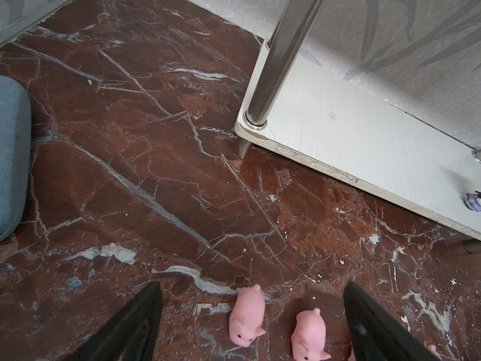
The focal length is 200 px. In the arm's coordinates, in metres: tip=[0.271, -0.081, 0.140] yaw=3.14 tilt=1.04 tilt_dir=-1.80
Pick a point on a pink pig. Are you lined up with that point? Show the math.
Pink pig: at (308, 336)
Going straight down, the gripper lands at: (206, 303)
Gap right in the image ≈ 0.097 m
Gap up in the image ≈ -0.028 m
Image right, in the arm's axes = (cos(yaw), sin(yaw)) = (cos(3.14), sin(3.14)) = (-1.000, 0.002)
Image up, in the arm's axes = (-sin(yaw), cos(yaw)) = (-0.002, -1.000)
Move = gap right * image right + gap up * image up = 0.097 * (-1.000, 0.002) + (-0.028) * (-0.002, -1.000) = (-0.097, 0.028) m
Target = tip + move = (0.271, -0.081) + (-0.097, 0.028) = (0.174, -0.053) m
Distance to move = sqrt((-0.097)^2 + 0.028^2) = 0.101 m
Lined up (within 0.02 m)? 0.101 >= 0.02, so no
